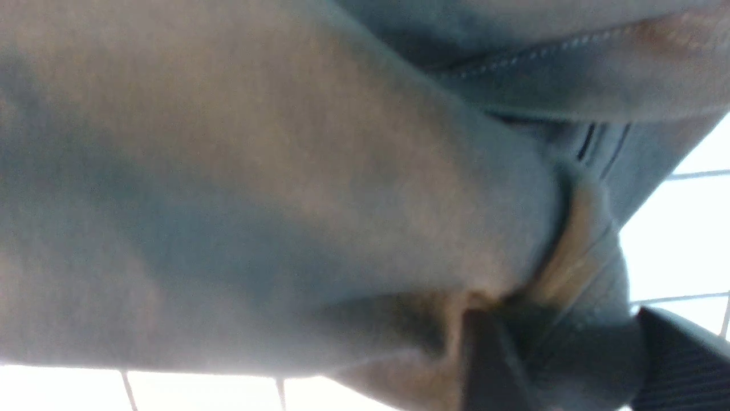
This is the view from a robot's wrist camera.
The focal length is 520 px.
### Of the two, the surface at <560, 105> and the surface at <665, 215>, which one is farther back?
The surface at <665, 215> is further away.

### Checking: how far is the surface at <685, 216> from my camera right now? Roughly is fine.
Depth: 140 millimetres.

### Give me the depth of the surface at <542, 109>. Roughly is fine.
The surface at <542, 109> sits about 117 millimetres away.

